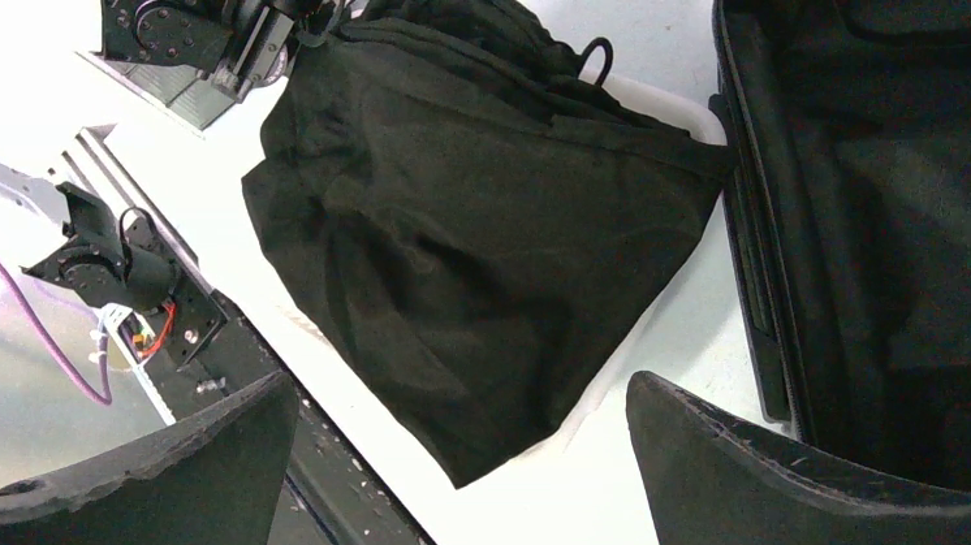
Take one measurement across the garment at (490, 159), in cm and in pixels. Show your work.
Real size ≈ 24.7 cm
Endpoints: (342, 357), (572, 52)
Size in the image = √((572 - 342)² + (357 - 52)²) = 382 px
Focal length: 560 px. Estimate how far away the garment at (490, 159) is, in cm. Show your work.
Distance = focal length · real size / size in the image = 560 · 24.7 / 382 = 36.2 cm
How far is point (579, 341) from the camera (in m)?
0.32
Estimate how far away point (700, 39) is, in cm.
47.0
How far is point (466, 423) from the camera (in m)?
0.33
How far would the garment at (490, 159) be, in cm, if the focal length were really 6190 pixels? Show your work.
Distance = focal length · real size / size in the image = 6190 · 24.7 / 382 = 400.2 cm
